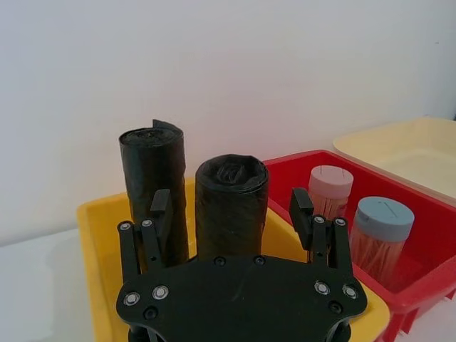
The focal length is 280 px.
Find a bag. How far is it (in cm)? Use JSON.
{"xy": [231, 213], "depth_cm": 14.9}
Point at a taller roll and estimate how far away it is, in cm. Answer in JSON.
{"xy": [154, 178], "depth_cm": 20.3}
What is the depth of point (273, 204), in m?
0.30
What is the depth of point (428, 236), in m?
0.32
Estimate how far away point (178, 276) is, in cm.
11.0
